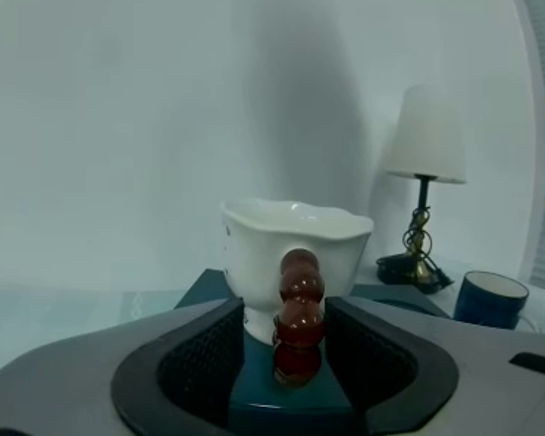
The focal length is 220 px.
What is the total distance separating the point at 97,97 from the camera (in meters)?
0.209

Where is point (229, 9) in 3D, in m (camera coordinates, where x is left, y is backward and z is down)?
(0.066, -0.243, -0.305)

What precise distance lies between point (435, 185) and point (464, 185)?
0.084 metres

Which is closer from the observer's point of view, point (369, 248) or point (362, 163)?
point (362, 163)

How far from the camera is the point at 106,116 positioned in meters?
0.220

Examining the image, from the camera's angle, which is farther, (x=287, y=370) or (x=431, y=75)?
(x=431, y=75)

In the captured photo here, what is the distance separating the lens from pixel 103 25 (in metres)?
0.183

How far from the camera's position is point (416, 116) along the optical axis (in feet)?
1.049

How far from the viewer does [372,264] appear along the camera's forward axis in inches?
18.45

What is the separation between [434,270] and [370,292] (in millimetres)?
259

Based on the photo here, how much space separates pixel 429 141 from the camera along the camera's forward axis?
1.004 feet

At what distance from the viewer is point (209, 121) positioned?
276mm

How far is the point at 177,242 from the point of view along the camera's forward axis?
29.1 cm

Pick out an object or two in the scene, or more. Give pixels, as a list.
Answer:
- cup [260,250]
- red-brown beaded handle [300,316]

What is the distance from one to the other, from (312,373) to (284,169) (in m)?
0.292

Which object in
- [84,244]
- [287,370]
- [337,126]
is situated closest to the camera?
[287,370]

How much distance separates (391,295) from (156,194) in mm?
299

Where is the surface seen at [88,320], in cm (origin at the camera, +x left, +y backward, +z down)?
(19.5, -19.3, 11.5)
